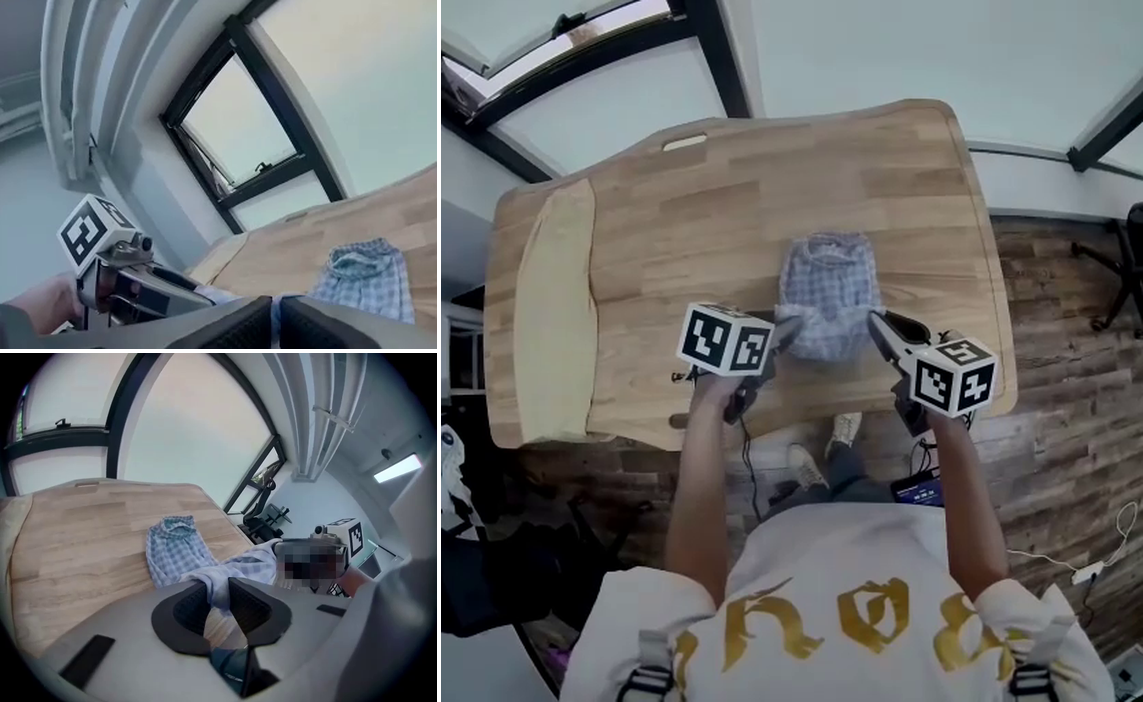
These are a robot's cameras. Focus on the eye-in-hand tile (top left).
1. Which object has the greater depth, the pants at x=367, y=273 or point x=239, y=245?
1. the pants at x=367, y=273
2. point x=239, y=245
2
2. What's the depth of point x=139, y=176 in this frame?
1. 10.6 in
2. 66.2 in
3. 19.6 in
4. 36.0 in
2
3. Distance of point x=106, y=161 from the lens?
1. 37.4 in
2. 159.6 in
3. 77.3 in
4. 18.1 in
3
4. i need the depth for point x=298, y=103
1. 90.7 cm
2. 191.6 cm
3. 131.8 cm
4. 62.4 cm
1
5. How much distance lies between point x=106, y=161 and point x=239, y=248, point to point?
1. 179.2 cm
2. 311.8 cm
1
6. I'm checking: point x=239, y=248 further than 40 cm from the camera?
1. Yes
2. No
1
